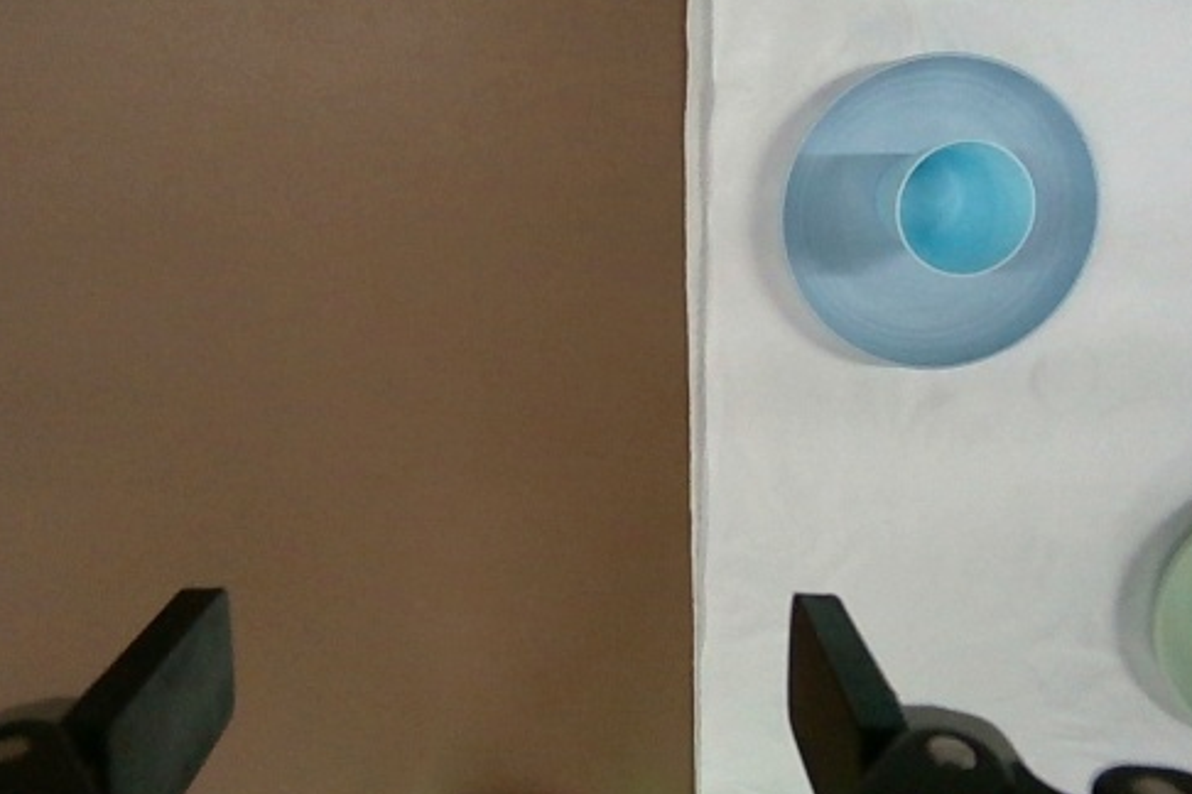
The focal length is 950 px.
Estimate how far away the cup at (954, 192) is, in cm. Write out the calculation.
Actual span ≈ 8.2 cm
Edge pixels: (938, 149), (984, 270)
Apparent span = √((984 - 938)² + (270 - 149)²) = 129 px
Depth = focal length × actual span / apparent span = 950 × 8.2 / 129 = 60.4 cm
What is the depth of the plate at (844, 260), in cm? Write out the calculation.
Actual span ≈ 19.8 cm
Edge pixels: (783, 211), (1097, 211)
Apparent span = 1097 - 783 = 314 px
Depth = focal length × actual span / apparent span = 950 × 19.8 / 314 = 59.9 cm
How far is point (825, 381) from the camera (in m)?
0.634
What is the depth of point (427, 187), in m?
0.624
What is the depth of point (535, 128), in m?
0.615
